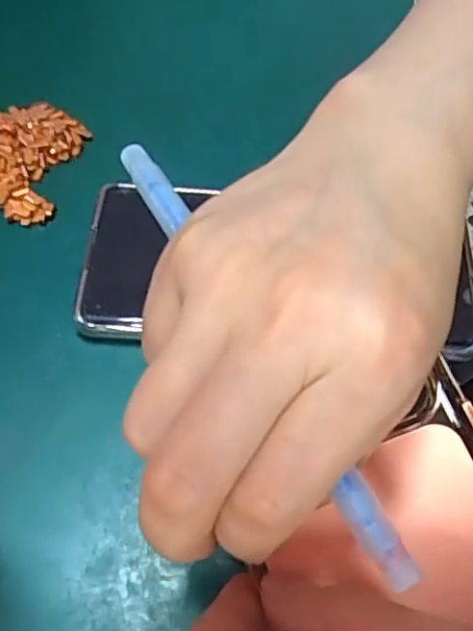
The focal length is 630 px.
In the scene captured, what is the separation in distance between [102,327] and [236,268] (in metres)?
0.112

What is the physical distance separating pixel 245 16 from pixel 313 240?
0.562 m

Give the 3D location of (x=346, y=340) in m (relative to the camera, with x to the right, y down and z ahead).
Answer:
(0.024, 0.006, 0.134)

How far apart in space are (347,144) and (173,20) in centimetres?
48.4

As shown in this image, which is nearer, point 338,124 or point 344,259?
point 344,259

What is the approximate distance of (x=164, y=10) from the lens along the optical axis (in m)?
0.585

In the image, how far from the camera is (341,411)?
0.134 metres

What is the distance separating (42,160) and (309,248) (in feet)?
0.634

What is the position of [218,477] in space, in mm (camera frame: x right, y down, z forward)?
(-3, 35, 133)

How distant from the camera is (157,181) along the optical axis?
0.663 feet

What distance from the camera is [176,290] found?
159 mm

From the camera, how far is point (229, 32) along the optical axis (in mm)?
644

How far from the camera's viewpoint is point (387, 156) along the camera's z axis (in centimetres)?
17.5

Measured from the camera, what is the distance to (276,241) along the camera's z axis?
0.499 ft

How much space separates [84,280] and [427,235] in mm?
145

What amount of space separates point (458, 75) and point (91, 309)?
6.03 inches

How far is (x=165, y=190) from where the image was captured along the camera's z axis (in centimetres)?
20.0

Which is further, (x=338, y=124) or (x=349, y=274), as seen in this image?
(x=338, y=124)

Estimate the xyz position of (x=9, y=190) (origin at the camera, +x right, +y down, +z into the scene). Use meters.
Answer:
(-0.099, -0.054, 0.290)

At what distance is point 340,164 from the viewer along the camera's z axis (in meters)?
0.172
